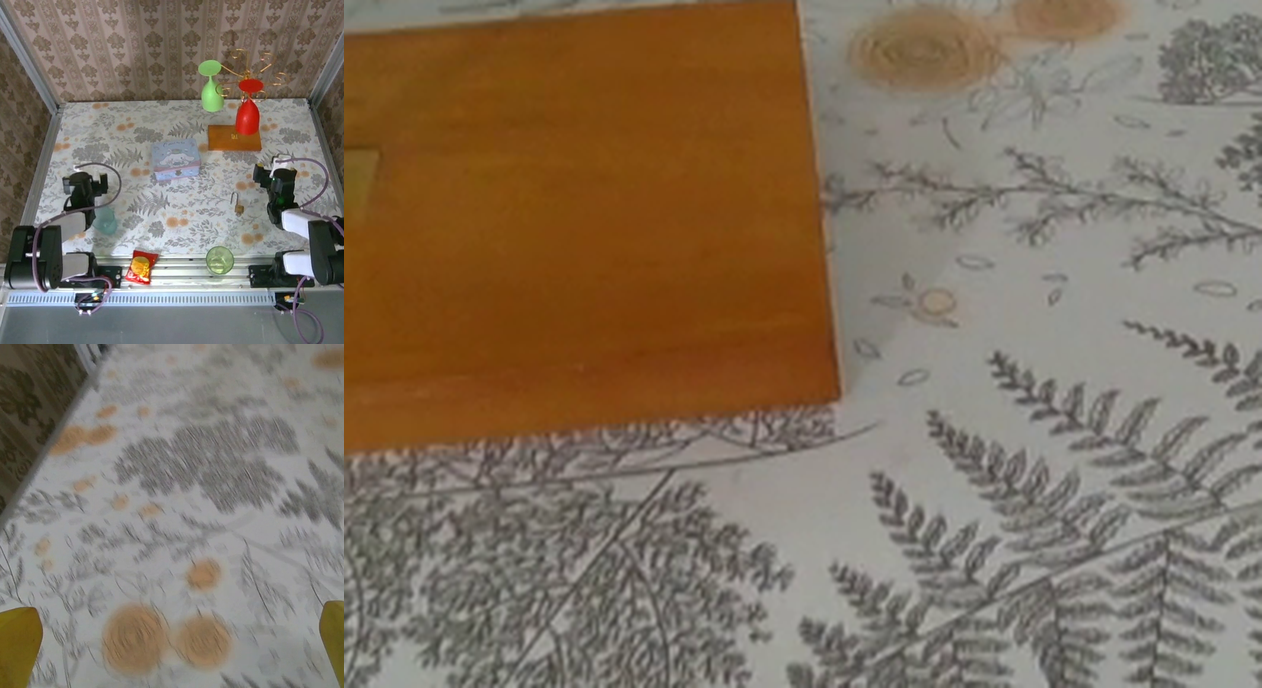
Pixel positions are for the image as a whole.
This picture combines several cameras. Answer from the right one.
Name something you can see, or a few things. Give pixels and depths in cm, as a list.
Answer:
- wooden stand [380,214]: 26.7 cm

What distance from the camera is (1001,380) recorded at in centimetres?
24.4

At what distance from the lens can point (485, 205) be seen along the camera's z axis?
10.49 inches

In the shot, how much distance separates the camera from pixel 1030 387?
0.794ft

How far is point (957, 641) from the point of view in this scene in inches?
8.05

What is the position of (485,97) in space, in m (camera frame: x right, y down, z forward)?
(-0.070, -0.055, 0.292)

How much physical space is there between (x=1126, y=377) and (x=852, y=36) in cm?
13.6

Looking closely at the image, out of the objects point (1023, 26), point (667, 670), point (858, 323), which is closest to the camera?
point (667, 670)

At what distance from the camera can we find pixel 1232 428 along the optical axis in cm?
23.0

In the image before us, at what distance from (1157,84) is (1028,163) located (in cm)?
4.7

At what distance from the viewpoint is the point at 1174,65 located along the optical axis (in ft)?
1.026

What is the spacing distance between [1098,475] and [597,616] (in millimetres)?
92

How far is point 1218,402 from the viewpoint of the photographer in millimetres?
235

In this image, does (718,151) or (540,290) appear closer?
(540,290)

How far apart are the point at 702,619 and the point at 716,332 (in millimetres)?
53

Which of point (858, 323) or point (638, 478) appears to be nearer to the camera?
point (638, 478)

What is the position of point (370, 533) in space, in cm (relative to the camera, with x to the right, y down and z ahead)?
(-7.7, 3.4, 23.3)

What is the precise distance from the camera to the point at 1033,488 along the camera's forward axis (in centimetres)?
22.5
